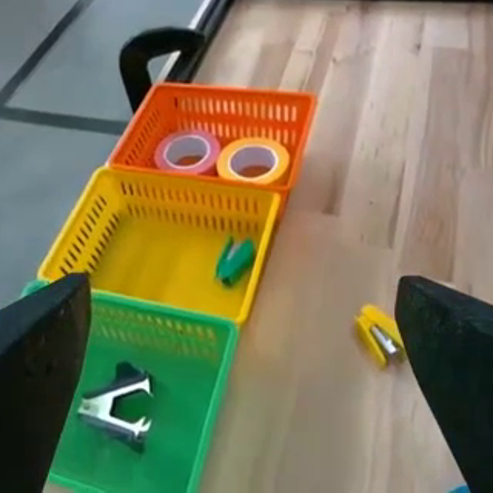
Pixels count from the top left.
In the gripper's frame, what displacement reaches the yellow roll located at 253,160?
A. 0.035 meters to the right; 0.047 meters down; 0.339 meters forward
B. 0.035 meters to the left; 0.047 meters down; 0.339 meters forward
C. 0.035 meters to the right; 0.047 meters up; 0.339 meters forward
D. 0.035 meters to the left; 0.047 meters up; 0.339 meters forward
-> A
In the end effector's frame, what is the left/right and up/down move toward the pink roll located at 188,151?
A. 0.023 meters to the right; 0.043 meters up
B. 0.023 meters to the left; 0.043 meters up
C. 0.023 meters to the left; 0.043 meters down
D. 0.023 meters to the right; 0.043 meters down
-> C
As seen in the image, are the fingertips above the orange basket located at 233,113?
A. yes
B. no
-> B
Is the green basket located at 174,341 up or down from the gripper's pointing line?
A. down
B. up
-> A
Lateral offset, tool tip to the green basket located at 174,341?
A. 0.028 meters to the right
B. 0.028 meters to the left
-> B
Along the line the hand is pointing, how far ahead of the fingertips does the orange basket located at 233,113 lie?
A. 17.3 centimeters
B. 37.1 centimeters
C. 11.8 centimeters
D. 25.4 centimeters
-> B
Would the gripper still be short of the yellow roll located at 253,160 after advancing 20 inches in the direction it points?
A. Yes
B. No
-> B
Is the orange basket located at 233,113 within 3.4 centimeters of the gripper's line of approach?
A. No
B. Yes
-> B
